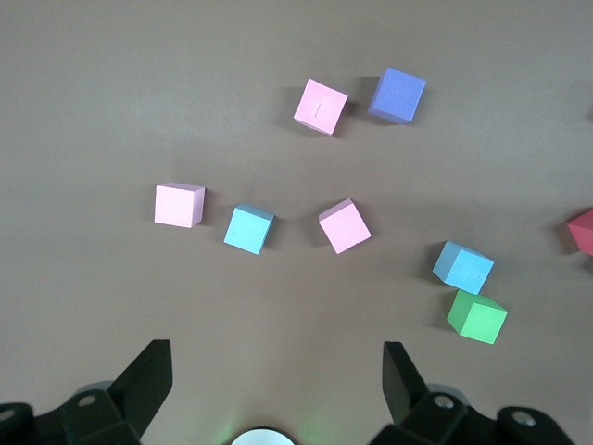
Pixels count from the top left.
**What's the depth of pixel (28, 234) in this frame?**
65.0 cm

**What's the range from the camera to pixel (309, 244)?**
63.4 cm

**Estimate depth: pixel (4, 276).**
66.9 cm

